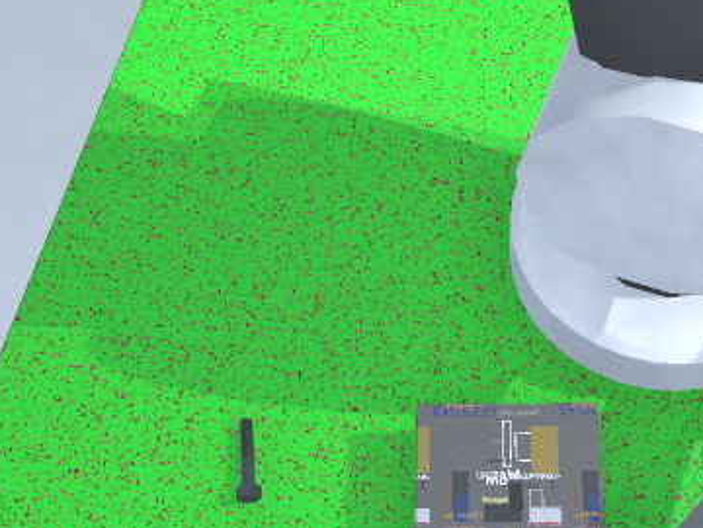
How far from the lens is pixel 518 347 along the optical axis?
1.801 feet

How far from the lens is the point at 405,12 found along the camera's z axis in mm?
655

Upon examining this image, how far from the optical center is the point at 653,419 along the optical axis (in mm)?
525

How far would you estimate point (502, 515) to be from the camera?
0.48 metres

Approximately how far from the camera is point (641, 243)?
0.45 m

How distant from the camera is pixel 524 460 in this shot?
49.2 centimetres
